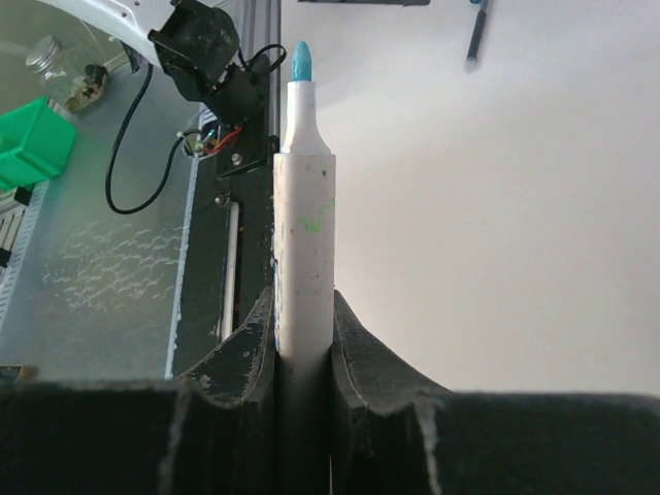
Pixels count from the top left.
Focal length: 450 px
Looking at this photo, is pixel (550,173) or pixel (377,213) farther from where the picture was taken? pixel (377,213)
Guess how far pixel (589,20) is from the lens. ~42.3 cm
distance pixel (589,20) and pixel (22,160) ~80.0 cm
